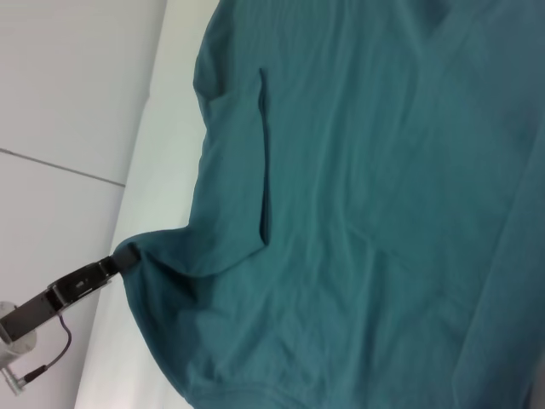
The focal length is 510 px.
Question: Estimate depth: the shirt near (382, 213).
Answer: Approximately 301mm

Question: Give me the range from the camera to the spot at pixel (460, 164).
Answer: Approximately 262mm

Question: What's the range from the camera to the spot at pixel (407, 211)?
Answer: Approximately 285mm

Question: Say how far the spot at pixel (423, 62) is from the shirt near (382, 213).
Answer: Approximately 90mm

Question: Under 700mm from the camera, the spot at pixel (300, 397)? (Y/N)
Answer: Y

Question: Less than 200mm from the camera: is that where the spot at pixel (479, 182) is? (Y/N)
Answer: N

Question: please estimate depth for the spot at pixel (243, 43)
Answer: Approximately 561mm

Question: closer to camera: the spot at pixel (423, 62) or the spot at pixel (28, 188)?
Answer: The spot at pixel (423, 62)

